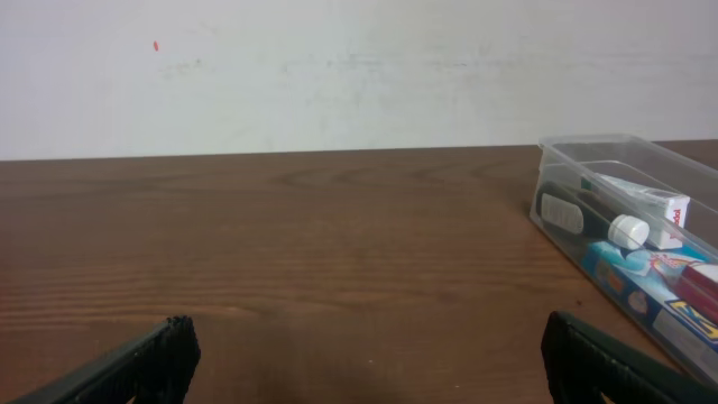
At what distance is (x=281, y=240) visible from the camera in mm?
401

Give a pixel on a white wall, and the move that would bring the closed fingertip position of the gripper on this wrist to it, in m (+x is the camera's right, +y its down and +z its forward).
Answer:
(336, 67), offset (-0.039, -0.236, 0.449)

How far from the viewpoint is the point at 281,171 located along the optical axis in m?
0.548

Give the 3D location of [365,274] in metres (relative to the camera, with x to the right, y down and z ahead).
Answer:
(0.003, 0.070, 0.359)

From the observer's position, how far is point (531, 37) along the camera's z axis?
1.810 feet

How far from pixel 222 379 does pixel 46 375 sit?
128 mm

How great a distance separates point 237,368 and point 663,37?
756mm

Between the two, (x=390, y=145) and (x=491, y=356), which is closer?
(x=491, y=356)

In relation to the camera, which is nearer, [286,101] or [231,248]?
[231,248]

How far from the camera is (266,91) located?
55.1cm

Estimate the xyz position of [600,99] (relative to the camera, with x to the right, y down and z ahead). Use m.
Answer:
(0.406, -0.176, 0.615)

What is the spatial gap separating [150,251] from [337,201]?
219mm

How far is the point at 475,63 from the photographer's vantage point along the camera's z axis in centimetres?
56.2

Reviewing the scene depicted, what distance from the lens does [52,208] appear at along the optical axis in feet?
1.476

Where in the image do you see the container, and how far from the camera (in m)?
[594, 143], 0.427 m

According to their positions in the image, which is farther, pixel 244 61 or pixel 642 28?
pixel 642 28

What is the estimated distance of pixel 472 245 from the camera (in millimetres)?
401

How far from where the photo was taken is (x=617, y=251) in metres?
0.335

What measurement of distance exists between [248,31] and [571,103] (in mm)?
530
